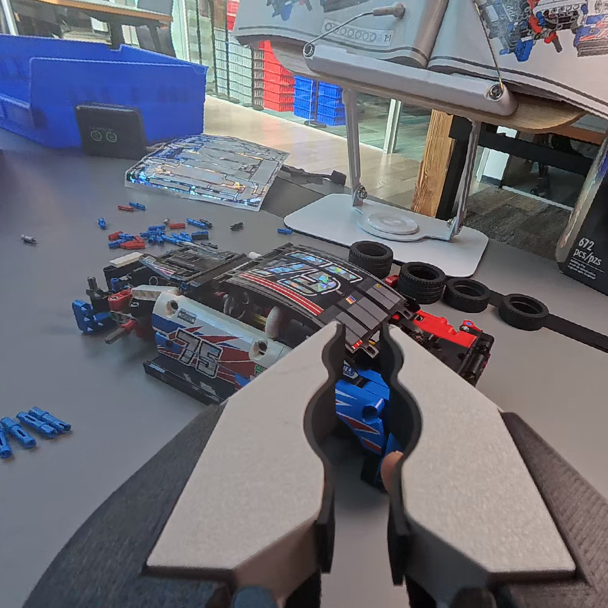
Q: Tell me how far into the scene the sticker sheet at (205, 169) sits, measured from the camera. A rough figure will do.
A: Around 24 inches
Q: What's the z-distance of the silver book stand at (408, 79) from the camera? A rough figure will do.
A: Around 16 inches
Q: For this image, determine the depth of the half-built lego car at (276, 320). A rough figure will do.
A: Around 9 inches
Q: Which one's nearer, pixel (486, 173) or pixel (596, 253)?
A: Pixel (596, 253)
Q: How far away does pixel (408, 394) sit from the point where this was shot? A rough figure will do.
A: Around 4 inches
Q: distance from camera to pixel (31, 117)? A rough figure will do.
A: Around 25 inches
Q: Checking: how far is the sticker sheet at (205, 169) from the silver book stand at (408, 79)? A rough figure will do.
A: Around 12 inches
